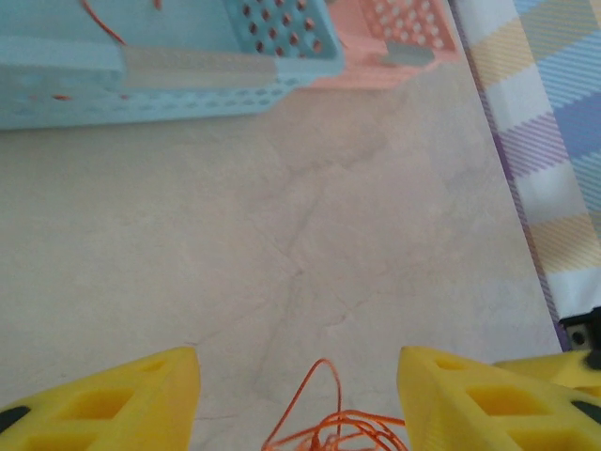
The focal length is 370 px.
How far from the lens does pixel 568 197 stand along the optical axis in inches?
23.69

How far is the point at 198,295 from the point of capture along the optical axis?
224 millimetres

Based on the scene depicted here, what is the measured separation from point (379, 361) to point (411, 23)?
1.145ft

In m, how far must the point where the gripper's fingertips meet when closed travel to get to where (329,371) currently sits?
0.195

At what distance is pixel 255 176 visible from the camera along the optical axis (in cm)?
27.5

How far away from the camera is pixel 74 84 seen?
0.504ft

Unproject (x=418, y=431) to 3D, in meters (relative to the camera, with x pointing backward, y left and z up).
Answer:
(-0.081, -0.027, -0.046)

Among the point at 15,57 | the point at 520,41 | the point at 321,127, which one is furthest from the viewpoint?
the point at 520,41

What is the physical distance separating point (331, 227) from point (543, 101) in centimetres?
53.5

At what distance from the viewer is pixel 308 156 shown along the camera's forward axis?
1.037 feet

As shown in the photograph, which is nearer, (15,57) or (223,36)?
(15,57)

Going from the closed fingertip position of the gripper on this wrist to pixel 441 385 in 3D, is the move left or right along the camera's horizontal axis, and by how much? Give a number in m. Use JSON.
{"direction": "right", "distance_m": 0.027}

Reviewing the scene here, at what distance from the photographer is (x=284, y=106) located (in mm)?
312

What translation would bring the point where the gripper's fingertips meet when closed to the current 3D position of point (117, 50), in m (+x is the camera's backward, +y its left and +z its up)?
(-0.046, 0.068, 0.102)

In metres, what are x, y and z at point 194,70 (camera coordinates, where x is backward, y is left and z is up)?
(-0.159, 0.044, 0.068)

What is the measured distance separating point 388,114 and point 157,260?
31.0 centimetres

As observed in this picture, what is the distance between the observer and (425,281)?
1.246ft

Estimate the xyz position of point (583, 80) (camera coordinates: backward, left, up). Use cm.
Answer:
(-57.1, -45.1, 22.9)

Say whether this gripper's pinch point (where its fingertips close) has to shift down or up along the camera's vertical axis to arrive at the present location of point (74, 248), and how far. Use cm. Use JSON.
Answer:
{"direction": "up", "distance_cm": 2.4}

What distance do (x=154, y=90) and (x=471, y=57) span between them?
0.694 metres

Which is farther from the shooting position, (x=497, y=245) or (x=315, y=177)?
(x=497, y=245)

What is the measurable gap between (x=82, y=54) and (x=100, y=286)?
11.4 cm

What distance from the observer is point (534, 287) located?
0.561 meters

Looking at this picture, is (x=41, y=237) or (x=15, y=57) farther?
(x=41, y=237)

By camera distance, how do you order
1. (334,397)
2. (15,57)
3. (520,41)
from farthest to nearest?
(520,41)
(334,397)
(15,57)

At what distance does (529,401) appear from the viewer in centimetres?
6.6

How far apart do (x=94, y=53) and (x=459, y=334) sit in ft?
1.330
